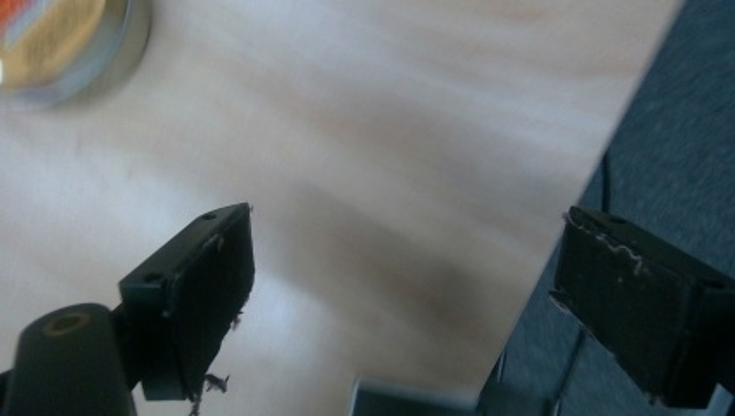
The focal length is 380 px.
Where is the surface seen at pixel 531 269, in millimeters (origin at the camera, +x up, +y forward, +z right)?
(-22, 134, 59)

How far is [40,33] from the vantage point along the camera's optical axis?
11.3 cm

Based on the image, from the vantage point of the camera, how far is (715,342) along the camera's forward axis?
62 mm

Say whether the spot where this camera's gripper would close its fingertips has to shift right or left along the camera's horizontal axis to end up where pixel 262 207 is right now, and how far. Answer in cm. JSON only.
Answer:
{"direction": "left", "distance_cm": 4.6}

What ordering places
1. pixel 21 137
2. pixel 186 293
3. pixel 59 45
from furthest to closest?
1. pixel 21 137
2. pixel 59 45
3. pixel 186 293

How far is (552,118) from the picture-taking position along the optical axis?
0.137 meters

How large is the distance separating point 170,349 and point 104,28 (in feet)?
0.347

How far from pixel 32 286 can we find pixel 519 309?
0.171m

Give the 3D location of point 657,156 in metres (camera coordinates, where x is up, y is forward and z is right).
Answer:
(0.098, 0.700, 0.548)

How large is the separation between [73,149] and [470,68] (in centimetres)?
14.6

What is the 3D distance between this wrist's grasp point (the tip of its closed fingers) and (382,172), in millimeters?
31

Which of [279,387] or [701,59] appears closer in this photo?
[279,387]

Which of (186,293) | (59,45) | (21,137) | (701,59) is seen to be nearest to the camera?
(186,293)

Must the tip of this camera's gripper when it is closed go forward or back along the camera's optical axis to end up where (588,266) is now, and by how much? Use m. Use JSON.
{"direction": "back", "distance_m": 0.029}

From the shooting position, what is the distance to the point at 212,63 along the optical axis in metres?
0.136

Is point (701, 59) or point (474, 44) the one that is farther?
point (701, 59)

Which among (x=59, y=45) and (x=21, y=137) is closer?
(x=59, y=45)

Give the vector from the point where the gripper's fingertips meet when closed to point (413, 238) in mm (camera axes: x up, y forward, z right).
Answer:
(-2, 21, 8)

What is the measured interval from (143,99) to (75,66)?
22mm

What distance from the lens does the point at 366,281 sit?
0.434ft

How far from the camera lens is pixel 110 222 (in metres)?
0.132

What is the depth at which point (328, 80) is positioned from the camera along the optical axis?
0.136m

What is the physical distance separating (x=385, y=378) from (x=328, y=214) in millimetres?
61

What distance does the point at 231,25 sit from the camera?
13.7 cm

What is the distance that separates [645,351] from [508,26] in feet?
0.384

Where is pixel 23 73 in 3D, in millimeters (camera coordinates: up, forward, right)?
(41, 113, -103)

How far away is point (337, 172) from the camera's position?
135 millimetres
